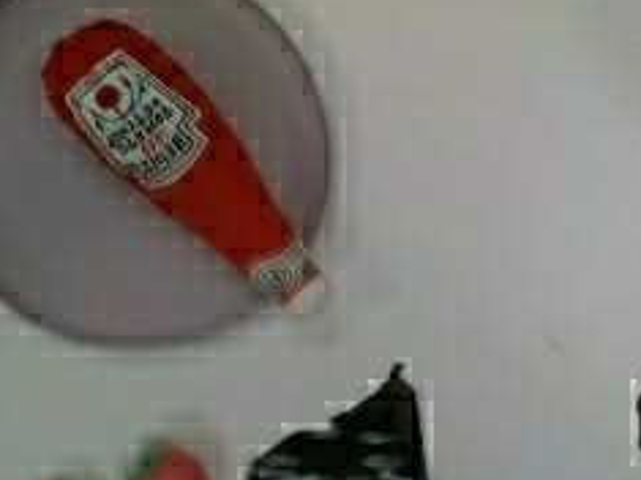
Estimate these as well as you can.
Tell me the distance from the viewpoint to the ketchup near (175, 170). Roughly 48.0 centimeters.
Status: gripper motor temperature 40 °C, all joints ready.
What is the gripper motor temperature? The gripper motor temperature is 40 °C.
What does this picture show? A red bottle-shaped item with a label lies on a round grey plate on a pale surface, with a black gripper and a red and green object at the bottom edge.
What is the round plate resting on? a pale, whitish surface
